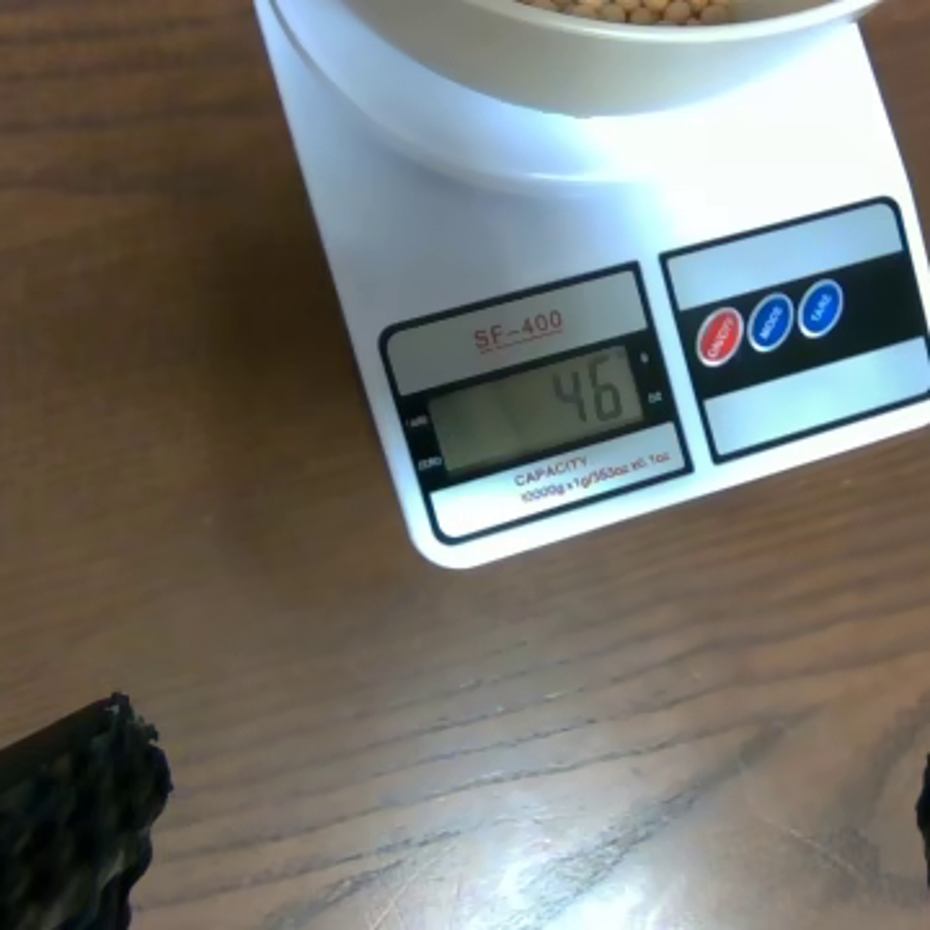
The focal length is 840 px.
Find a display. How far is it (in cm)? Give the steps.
Position in the image: (561, 401)
Opposite edges: (440, 439), (633, 381)
Size in the image = √((633 − 440)² + (439 − 381)²) = 202 px
Actual size ≈ 5.0 cm
Depth = focal length × actual size ÷ size in the image = 840 × 5.0 ÷ 202 = 20.8 cm
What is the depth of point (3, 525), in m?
0.21
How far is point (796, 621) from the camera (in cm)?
22.9
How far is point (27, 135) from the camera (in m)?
0.21
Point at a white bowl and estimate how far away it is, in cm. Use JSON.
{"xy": [556, 63], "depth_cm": 14.0}
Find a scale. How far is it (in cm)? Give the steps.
Position in the image: (636, 295)
Opposite edges: (339, 291), (890, 132)
Size in the image = √((890 − 339)² + (291 − 132)²) = 573 px
Actual size ≈ 14.9 cm
Depth = focal length × actual size ÷ size in the image = 840 × 14.9 ÷ 573 = 21.8 cm
